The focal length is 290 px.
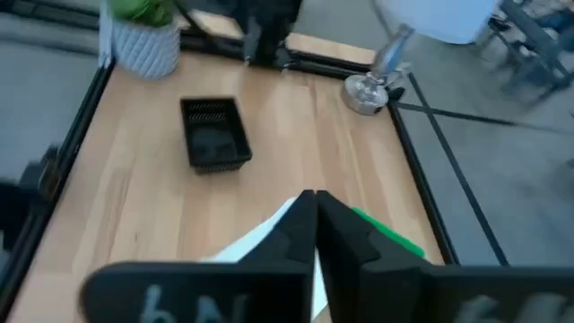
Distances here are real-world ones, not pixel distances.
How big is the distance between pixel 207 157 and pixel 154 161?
11.0cm

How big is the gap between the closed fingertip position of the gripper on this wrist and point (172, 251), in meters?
0.430

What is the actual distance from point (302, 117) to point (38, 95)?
157.8 cm

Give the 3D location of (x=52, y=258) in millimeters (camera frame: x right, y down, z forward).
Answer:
(-353, 145, 429)

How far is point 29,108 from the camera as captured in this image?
1.455m

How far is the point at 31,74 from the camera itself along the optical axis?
1.578 metres

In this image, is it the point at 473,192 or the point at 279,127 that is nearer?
the point at 279,127

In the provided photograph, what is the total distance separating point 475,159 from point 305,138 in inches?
87.76

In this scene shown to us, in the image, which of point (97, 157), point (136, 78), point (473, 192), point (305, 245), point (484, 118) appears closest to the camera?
point (305, 245)

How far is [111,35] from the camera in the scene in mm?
590

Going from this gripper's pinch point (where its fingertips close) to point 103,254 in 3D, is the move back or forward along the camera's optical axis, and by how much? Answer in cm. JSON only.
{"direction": "forward", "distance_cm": 33.9}

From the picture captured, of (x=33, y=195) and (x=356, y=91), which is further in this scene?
(x=356, y=91)

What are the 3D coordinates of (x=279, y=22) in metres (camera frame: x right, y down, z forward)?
(-0.022, -0.340, 0.708)

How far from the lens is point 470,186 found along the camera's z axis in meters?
2.155

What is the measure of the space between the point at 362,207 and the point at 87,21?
31.74 inches

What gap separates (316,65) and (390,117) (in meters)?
0.257

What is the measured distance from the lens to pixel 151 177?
1.774ft

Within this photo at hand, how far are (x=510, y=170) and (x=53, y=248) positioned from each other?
2.911m

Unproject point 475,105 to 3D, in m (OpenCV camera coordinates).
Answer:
(1.823, -0.547, 2.799)

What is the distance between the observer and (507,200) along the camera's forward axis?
2162mm

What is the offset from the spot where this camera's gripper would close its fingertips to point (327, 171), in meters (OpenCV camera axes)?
(0.076, 0.004, 0.533)

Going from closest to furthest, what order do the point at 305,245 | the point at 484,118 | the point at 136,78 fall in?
the point at 305,245, the point at 136,78, the point at 484,118

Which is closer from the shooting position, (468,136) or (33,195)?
(33,195)

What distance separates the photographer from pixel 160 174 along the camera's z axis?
548mm

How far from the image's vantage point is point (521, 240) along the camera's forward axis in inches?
77.43

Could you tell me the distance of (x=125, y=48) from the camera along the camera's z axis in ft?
1.948

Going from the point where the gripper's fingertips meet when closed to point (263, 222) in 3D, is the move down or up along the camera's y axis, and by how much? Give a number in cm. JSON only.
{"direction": "down", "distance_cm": 9.3}
